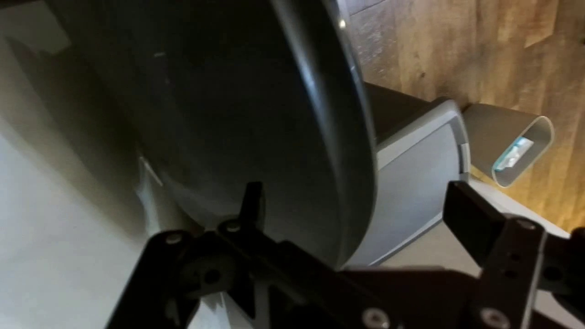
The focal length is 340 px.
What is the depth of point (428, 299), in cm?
8.5
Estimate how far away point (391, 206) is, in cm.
60.0
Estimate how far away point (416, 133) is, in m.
0.531
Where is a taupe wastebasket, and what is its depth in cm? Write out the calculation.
Pixel: (489, 130)
Opposite edges: (495, 182), (511, 109)
Apparent span = sqrt((511 - 495)^2 + (182 - 109)^2) = 75 px
Real span ≈ 30.8 cm
Distance = focal length * real span / apparent span = 340 * 30.8 / 75 = 139.6 cm
